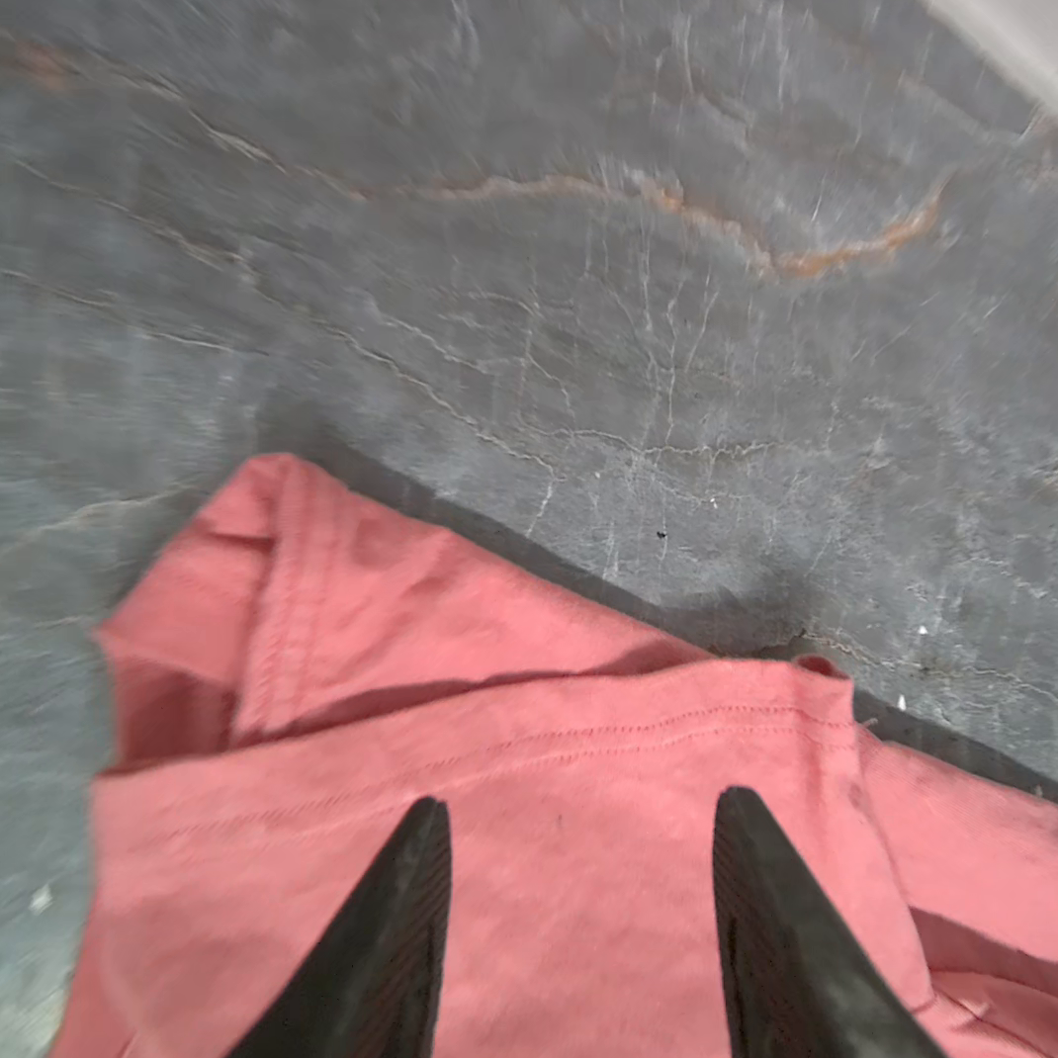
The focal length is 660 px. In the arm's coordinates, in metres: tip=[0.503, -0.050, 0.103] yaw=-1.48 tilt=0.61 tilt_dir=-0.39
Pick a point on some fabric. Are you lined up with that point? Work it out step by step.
Fabric: at (344, 666)
Where the gripper would land if lowered vertically: (477, 693)
Error right in the picture ≈ -0.033 m
Error up in the picture ≈ 0.010 m
Picture right, in the arm's axes = (cos(yaw), sin(yaw)) = (cos(-1.48), sin(-1.48)) = (0.091, -0.996)
Picture up, in the arm's axes = (-sin(yaw), cos(yaw)) = (0.996, 0.091)
Move = error right × picture right + error up × picture up = -0.033 × (0.091, -0.996) + 0.010 × (0.996, 0.091) = (0.007, 0.034) m
Goal = tip + move = (0.503, -0.050) + (0.007, 0.034) = (0.510, -0.016) m
Length of the move = √(0.007² + 0.034²) = 0.035 m
Lined up (within 0.02 m)? 0.035 ≥ 0.02, so no
